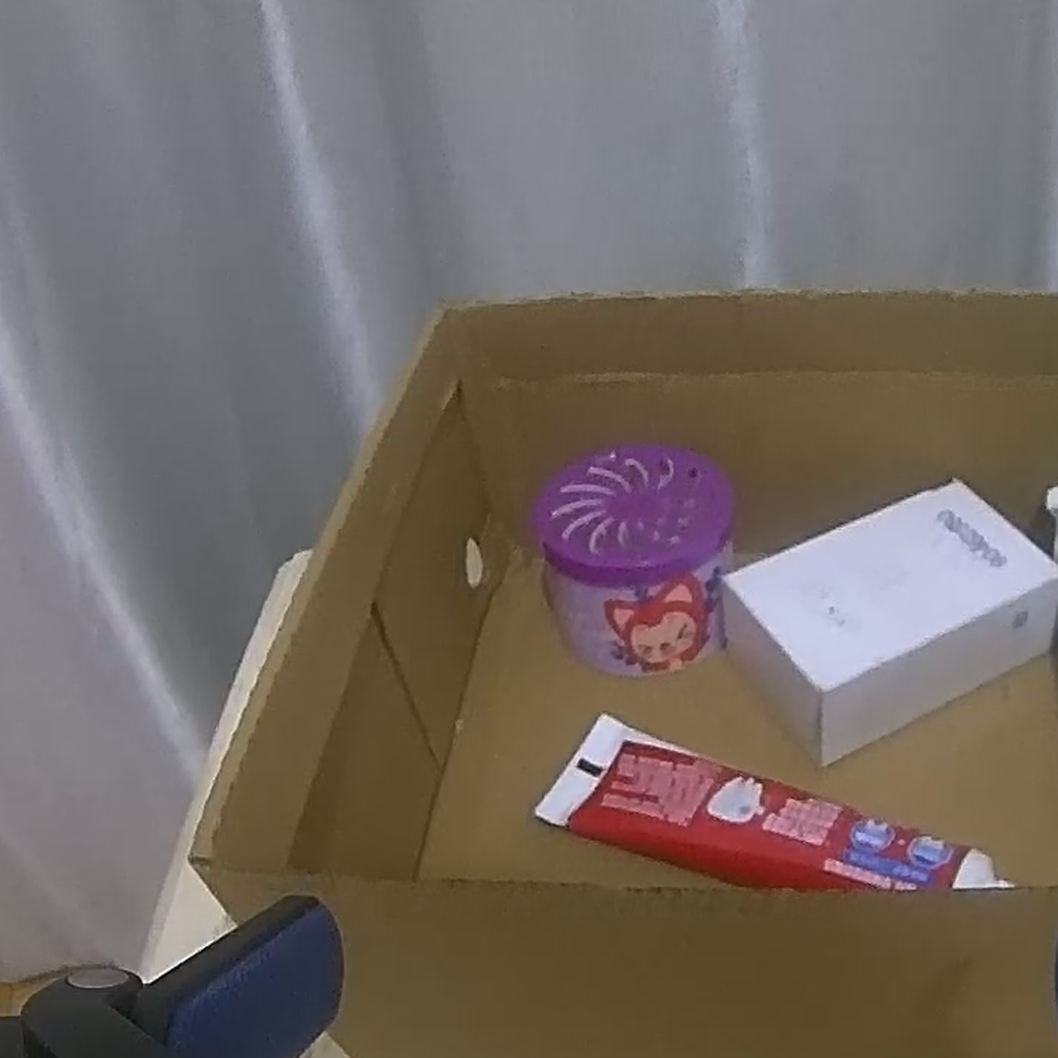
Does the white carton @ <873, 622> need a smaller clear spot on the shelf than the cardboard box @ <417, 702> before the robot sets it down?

yes

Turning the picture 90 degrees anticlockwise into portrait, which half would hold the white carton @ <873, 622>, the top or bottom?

top

